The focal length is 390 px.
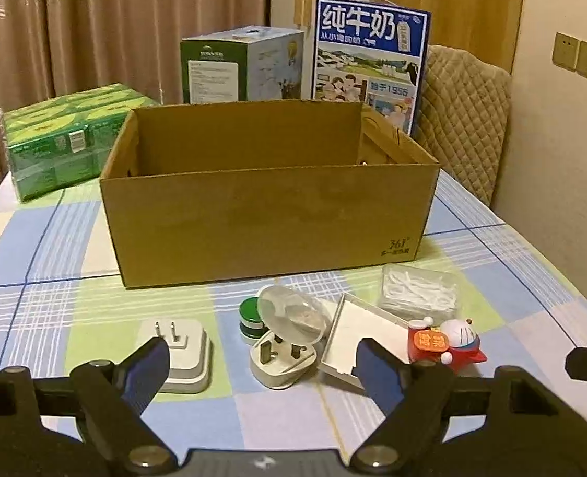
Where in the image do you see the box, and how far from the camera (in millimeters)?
(269, 210), 362 millimeters

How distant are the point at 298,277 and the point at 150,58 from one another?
1.326 m

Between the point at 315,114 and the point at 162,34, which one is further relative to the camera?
the point at 162,34

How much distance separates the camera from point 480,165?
3.213 feet

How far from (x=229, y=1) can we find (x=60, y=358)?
1.514m

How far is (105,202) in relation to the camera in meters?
0.318

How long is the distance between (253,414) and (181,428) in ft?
0.186

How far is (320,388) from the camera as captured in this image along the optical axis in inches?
11.99

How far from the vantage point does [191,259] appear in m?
0.376

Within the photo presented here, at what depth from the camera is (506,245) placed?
0.500 metres

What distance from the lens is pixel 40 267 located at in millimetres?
393

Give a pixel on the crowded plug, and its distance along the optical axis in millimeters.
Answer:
[282,361], 302 millimeters

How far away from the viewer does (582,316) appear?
0.380m

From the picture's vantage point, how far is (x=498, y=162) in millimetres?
991

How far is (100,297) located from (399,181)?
329 millimetres

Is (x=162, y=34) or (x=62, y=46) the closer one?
(x=62, y=46)

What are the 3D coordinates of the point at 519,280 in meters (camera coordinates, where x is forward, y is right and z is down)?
(0.437, 0.291, 0.051)

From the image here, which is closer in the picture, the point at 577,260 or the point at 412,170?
the point at 412,170

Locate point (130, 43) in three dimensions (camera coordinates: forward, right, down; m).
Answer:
(1.315, -0.631, -0.786)
